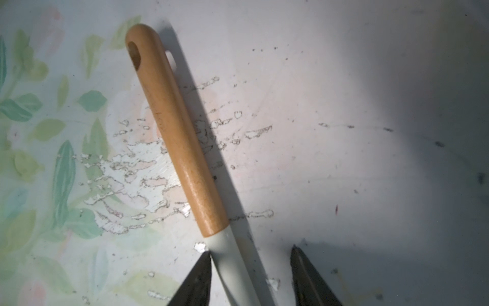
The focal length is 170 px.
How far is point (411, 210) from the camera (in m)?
0.085
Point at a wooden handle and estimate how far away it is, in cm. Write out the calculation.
Location: (143, 41)
Edge pixels: (161, 134), (191, 123)
Span in the image = sqrt((191 - 161)^2 + (134 - 123)^2) = 32 px
Real span ≈ 1.7 cm
Distance from the camera = focal length * real span / span in the image = 170 * 1.7 / 32 = 9.0 cm
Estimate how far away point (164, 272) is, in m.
0.117
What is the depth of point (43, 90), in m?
0.145
